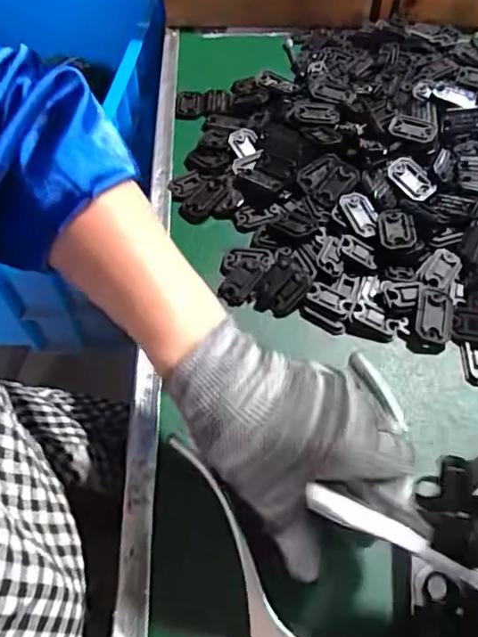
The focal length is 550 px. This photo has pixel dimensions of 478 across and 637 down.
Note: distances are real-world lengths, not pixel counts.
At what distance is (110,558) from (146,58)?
530mm

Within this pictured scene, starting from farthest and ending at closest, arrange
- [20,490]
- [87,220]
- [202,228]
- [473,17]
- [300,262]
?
[473,17] > [202,228] > [300,262] > [87,220] > [20,490]

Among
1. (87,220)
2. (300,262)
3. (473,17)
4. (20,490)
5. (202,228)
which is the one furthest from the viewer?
(473,17)

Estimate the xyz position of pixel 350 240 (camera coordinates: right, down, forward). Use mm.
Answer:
(89, -62, 427)

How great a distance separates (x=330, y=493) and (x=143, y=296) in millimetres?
139

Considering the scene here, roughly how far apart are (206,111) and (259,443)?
1.261 feet

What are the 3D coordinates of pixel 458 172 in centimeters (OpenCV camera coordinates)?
(18.9, -12.5, 44.7)

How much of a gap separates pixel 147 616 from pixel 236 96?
446 mm

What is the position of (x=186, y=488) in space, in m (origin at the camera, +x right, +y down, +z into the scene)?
(-0.028, 0.095, 0.345)

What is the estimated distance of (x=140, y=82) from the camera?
2.144 ft

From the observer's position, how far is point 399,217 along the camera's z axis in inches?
16.80

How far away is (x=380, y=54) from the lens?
0.549 meters

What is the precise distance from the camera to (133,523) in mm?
338

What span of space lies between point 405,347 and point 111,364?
42.8 cm

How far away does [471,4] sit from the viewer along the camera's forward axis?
0.613 metres

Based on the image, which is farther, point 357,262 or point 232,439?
point 357,262

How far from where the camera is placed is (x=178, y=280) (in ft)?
1.009

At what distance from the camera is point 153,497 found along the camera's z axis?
0.345 meters

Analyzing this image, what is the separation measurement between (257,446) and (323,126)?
0.318 m

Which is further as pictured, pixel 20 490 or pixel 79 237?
pixel 79 237

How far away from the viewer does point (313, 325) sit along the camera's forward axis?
40.5 cm

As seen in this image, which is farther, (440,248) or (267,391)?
(440,248)

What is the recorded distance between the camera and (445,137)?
476mm
